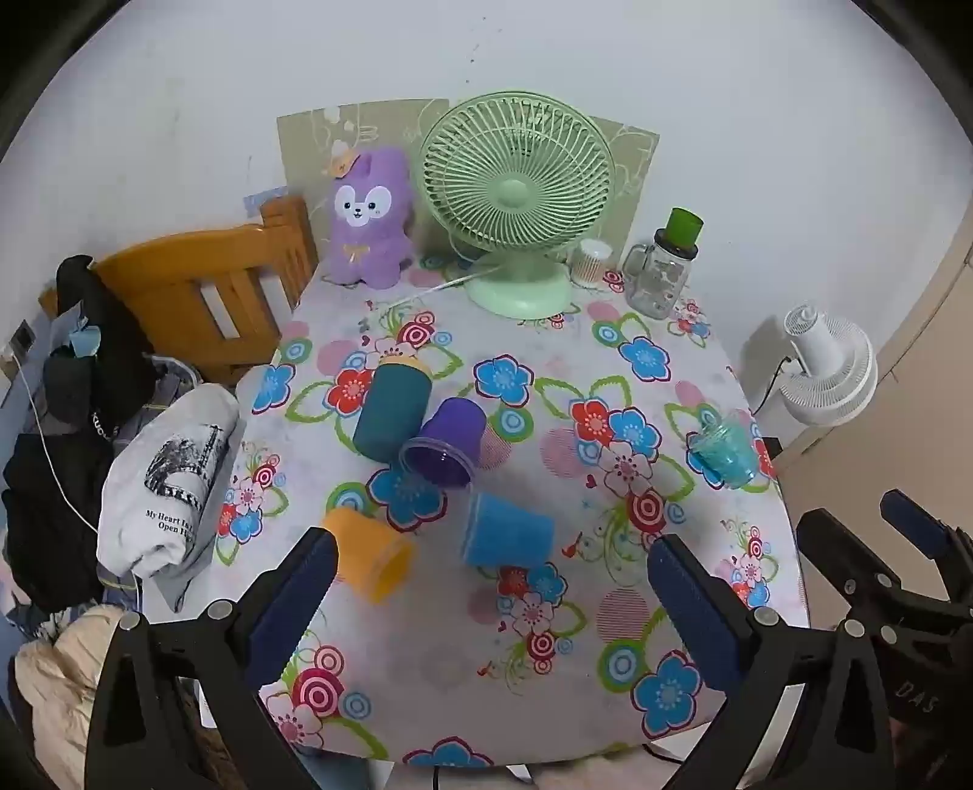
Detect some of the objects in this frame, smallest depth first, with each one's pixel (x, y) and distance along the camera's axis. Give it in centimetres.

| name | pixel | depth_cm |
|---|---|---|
| orange cup | [374, 558] | 27.2 |
| blue cup | [499, 533] | 30.2 |
| green electric fan | [517, 177] | 32.2 |
| purple cup | [445, 452] | 32.8 |
| dark teal cylindrical container | [395, 405] | 37.4 |
| blue cup | [725, 446] | 37.9 |
| purple plush toy | [370, 243] | 49.6 |

